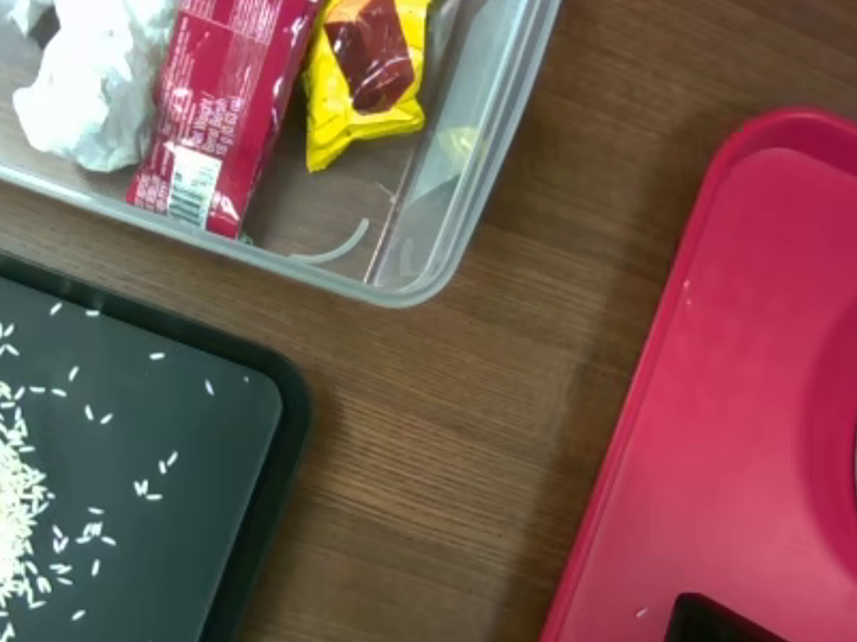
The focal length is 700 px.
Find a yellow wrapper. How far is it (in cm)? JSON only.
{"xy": [363, 78], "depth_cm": 26.5}
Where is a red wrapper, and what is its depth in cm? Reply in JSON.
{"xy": [238, 41], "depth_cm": 24.9}
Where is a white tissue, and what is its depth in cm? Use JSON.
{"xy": [86, 105], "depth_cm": 23.8}
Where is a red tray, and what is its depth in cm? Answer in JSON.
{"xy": [843, 232], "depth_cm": 32.7}
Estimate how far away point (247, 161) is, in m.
0.26
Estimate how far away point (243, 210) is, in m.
0.27
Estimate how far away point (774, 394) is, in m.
0.33
